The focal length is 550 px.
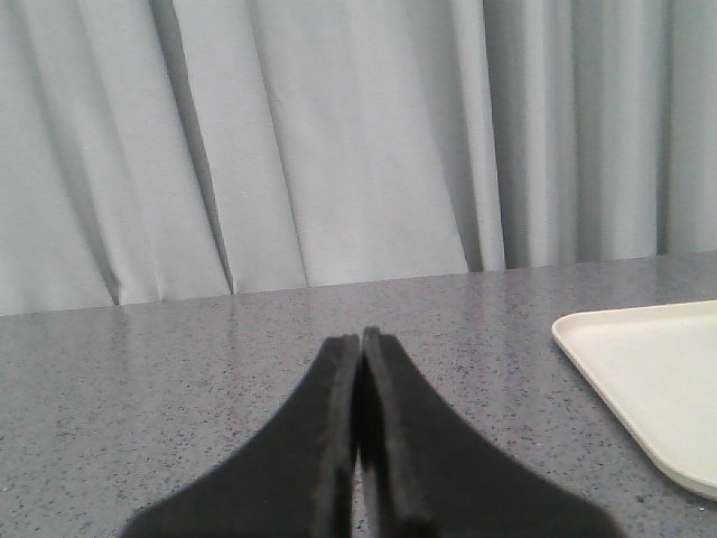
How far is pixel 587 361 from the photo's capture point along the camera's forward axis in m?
0.386

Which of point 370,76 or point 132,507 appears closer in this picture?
point 132,507

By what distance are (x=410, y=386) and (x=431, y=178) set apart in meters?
0.546

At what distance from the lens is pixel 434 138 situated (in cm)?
62.2

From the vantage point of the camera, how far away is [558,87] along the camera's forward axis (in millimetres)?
617

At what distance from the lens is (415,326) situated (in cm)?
49.4

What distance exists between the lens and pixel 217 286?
652mm

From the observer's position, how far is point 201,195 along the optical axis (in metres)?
0.633

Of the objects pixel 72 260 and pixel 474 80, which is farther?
pixel 72 260

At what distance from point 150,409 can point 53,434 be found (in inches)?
2.45

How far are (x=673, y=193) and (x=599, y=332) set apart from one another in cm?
32.0

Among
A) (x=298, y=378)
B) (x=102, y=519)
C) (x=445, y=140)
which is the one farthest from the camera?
(x=445, y=140)

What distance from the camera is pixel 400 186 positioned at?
0.620m

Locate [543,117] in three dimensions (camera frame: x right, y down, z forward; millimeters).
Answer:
(205, -141, 614)

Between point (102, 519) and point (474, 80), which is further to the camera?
point (474, 80)

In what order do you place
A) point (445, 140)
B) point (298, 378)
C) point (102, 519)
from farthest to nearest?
point (445, 140)
point (298, 378)
point (102, 519)

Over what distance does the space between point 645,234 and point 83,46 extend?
66.1 centimetres

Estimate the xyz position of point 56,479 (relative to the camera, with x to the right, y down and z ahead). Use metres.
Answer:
(-0.175, 0.136, 0.320)

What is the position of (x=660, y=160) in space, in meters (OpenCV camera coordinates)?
(0.348, -0.096, 0.641)

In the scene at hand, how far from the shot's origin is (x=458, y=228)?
652 mm

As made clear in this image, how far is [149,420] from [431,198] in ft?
1.246

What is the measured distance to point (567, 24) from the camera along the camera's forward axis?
607 mm

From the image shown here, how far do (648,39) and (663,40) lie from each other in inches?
1.34
